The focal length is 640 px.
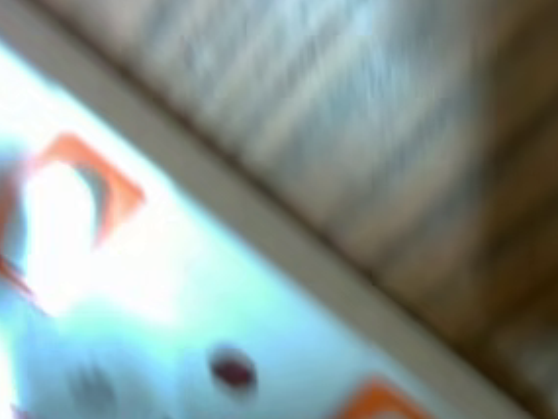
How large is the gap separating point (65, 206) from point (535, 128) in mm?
67

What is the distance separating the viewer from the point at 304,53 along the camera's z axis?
0.320ft

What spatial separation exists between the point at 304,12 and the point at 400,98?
0.02m

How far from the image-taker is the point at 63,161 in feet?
0.29

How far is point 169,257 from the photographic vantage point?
8.9cm

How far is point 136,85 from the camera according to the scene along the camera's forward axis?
0.348 ft

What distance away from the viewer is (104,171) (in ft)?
0.29

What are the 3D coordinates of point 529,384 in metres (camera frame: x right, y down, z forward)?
(0.043, 0.030, 0.102)

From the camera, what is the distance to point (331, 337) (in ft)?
0.29

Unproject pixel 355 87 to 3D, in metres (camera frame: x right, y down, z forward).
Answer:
(0.012, -0.018, 0.097)

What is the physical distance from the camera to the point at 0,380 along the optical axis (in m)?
0.10

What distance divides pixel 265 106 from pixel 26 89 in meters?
0.03

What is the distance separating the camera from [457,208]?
9.7 centimetres

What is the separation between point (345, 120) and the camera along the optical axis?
0.323 ft

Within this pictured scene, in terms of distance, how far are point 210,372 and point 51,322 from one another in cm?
2.3

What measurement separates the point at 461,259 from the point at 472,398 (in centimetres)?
2.2

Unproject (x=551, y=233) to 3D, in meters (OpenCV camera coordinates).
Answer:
(0.042, 0.004, 0.094)
